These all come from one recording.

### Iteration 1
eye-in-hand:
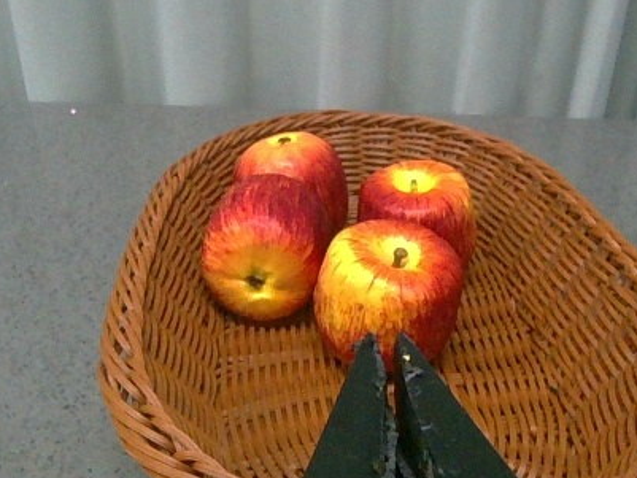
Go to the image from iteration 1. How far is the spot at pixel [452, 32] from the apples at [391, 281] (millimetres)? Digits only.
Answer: 441

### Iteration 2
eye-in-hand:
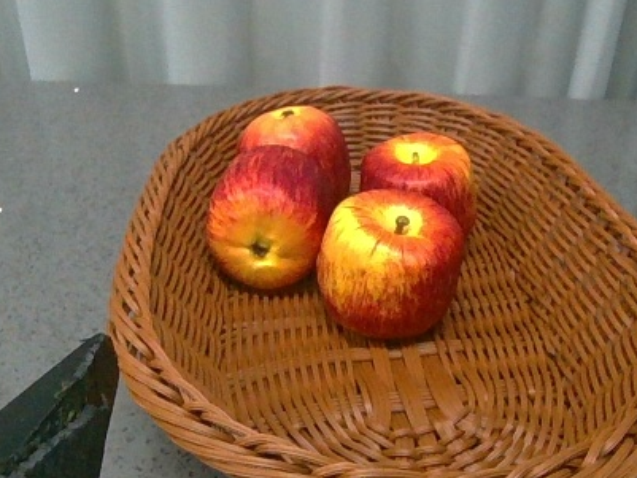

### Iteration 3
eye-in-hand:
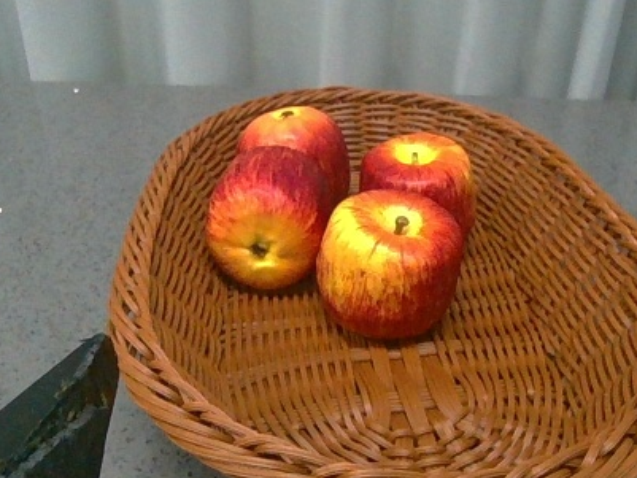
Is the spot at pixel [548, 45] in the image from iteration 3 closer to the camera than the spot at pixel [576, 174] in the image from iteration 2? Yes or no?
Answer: No

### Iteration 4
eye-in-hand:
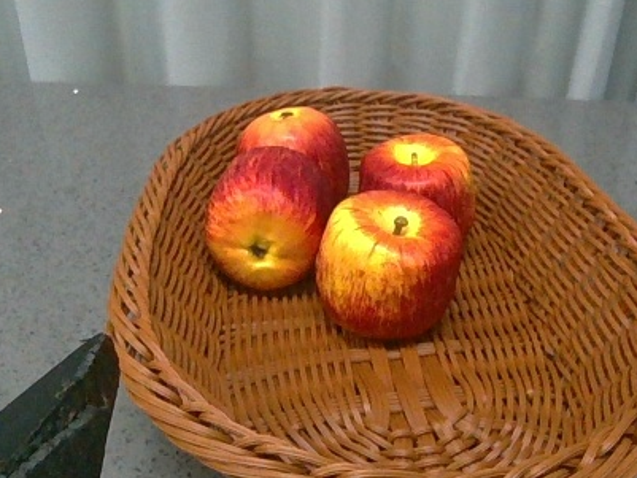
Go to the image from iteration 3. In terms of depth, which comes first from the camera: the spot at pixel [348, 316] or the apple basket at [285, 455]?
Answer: apple basket at [285, 455]
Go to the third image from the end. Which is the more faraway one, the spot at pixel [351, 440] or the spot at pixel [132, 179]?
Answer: spot at pixel [132, 179]
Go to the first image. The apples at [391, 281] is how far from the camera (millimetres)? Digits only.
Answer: 273
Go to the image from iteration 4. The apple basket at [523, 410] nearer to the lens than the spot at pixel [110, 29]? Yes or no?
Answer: Yes
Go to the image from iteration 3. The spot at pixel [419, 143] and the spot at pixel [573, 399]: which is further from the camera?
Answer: spot at pixel [419, 143]
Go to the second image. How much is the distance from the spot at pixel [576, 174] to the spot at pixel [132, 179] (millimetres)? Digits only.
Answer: 311
